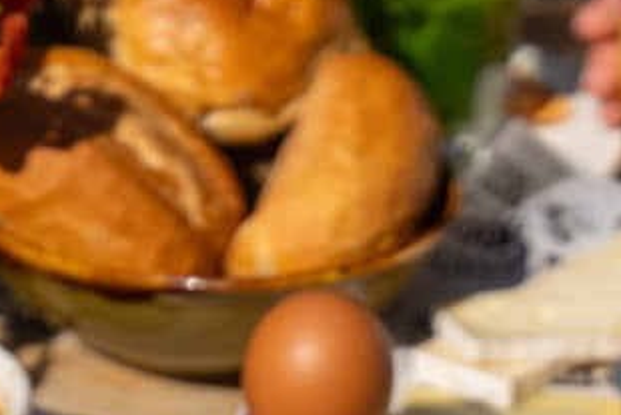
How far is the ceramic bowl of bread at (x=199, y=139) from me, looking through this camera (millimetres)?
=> Around 1027 mm
